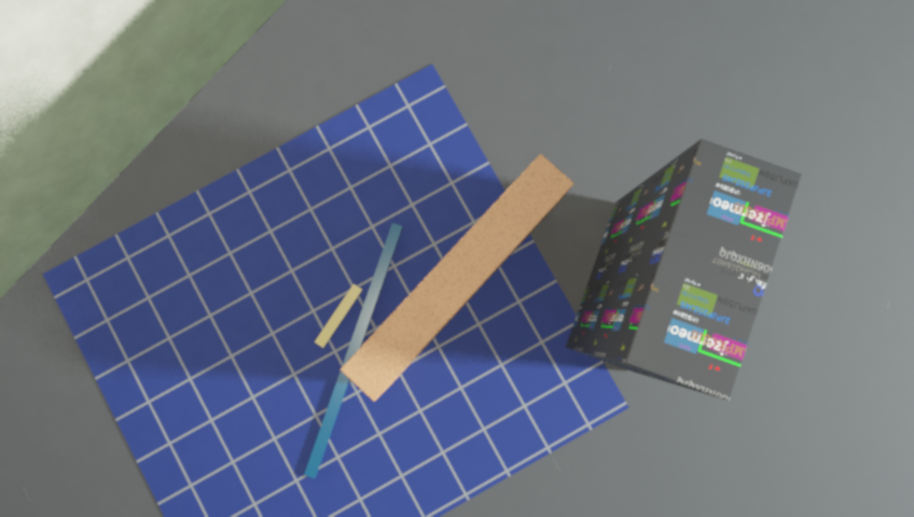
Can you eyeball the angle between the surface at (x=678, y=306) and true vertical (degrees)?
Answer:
roughly 90 degrees
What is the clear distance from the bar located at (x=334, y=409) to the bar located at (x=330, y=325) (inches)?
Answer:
roughly 0.3 inches
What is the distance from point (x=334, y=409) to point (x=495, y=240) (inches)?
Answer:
roughly 10.7 inches
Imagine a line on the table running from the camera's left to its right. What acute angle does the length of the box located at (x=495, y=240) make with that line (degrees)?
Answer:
roughly 47 degrees
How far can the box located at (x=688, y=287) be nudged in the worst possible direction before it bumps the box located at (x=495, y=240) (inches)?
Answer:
roughly 2.5 inches
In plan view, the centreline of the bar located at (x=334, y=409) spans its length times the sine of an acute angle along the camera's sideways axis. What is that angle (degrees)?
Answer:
roughly 19 degrees
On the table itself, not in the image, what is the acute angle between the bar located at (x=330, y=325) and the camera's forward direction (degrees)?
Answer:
roughly 34 degrees
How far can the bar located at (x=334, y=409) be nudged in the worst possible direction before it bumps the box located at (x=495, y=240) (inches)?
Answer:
roughly 0.3 inches
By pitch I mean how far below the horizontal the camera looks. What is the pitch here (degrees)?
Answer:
roughly 85 degrees
